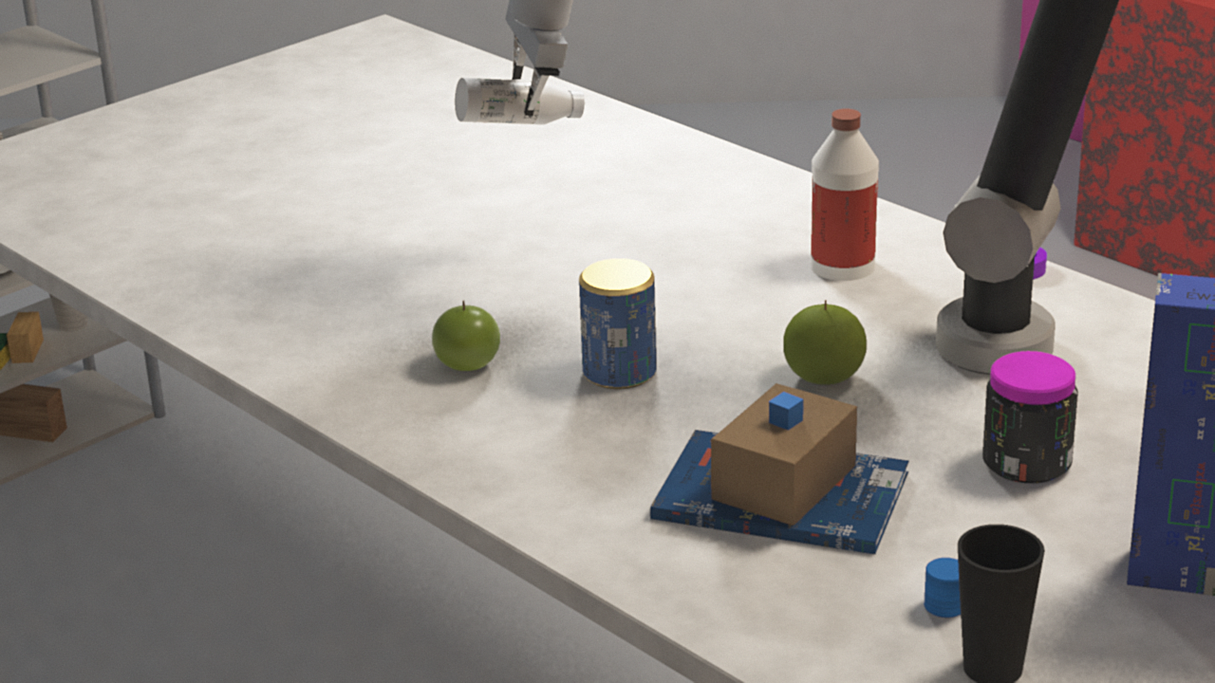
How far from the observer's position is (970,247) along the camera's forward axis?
82.44 inches

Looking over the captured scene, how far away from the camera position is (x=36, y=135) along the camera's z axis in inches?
108.40

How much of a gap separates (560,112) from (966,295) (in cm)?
47.5

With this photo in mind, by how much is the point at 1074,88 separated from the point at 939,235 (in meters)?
0.435

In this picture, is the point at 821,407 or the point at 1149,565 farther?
the point at 821,407

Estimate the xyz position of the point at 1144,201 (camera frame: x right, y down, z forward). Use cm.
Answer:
(96.1, -25.1, 391.2)

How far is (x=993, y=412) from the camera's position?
1.951 m

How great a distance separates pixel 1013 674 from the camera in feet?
5.599

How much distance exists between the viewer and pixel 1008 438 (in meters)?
1.946

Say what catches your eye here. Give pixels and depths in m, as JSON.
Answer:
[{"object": "bottle", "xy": [844, 202], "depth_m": 2.285}, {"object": "box", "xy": [783, 457], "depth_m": 1.874}]

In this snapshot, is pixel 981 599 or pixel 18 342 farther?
pixel 18 342

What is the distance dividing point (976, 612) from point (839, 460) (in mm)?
295

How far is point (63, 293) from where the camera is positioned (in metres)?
2.398

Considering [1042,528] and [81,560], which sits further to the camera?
[81,560]

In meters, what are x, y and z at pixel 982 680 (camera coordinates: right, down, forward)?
(0.294, 0.265, 1.709)

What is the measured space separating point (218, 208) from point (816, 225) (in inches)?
28.02

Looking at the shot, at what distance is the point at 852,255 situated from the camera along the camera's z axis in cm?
231.5

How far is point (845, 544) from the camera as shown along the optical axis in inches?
74.00
